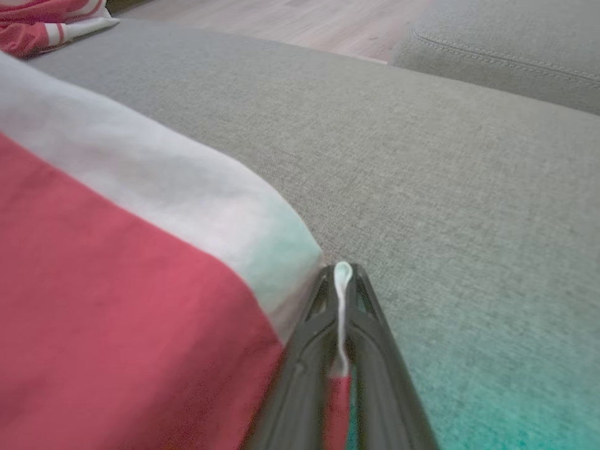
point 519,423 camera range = 2.6 in
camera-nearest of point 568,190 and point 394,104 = Point 568,190
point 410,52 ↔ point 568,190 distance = 12.3 in
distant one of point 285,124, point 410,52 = Point 410,52
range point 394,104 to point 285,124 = 2.5 in
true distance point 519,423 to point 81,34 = 18.4 in
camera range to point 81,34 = 13.7 in
